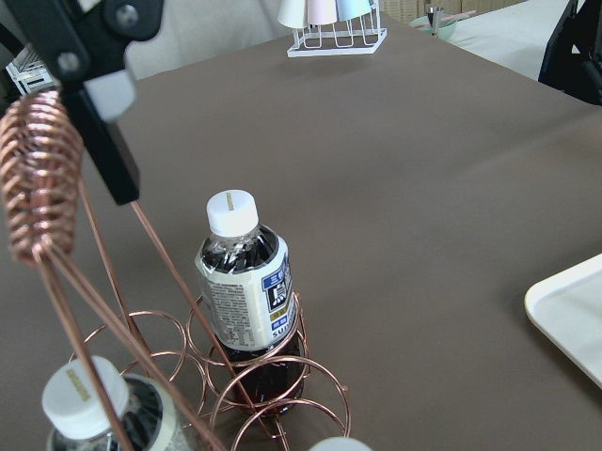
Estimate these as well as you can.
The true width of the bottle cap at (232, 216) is 1.2 inches.
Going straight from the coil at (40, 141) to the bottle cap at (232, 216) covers 5.4 inches.
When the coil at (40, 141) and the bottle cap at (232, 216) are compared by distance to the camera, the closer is the coil.
